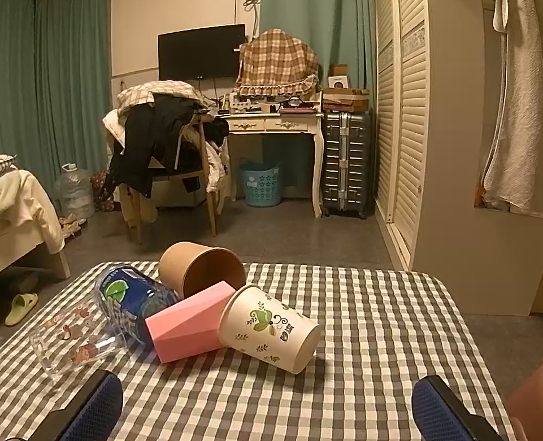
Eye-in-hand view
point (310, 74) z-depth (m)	2.39
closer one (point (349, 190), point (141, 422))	point (141, 422)
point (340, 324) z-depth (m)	0.38
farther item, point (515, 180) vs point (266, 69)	point (266, 69)
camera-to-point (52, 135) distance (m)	3.10
